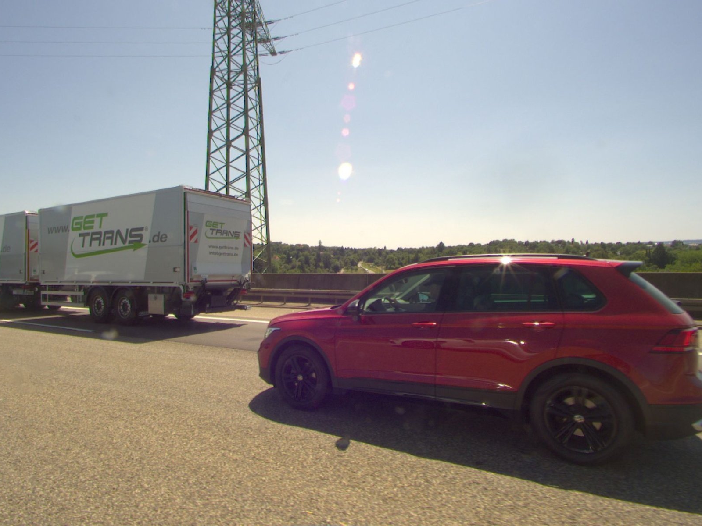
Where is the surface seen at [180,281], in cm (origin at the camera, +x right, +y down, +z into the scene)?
(-440, 45, 1085)

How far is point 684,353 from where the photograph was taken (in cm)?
321

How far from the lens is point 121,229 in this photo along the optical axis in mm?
12074

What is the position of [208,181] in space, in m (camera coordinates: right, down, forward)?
(-17.55, -9.61, 52.03)

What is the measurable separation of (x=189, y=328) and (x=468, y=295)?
933cm

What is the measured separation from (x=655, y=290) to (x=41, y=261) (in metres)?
16.9

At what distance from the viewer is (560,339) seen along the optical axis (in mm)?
3527

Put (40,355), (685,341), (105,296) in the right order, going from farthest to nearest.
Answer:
1. (105,296)
2. (40,355)
3. (685,341)

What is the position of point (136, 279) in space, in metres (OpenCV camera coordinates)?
(-5.99, 0.45, 11.70)

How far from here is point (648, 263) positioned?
3.69 metres

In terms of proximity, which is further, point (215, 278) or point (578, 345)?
point (215, 278)

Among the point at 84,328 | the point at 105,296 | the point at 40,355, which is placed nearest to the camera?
the point at 40,355

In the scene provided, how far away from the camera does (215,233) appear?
459 inches

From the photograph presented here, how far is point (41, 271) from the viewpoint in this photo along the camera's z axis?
14066mm

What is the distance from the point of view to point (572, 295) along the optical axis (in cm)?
362

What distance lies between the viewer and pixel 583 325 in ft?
11.5

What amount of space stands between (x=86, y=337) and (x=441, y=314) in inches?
366

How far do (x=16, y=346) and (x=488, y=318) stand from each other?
9483 millimetres

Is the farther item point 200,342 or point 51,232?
point 51,232

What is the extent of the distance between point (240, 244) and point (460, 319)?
969 cm

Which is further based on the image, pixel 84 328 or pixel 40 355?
pixel 84 328

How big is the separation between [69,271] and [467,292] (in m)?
13.8

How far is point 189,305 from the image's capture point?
1111cm
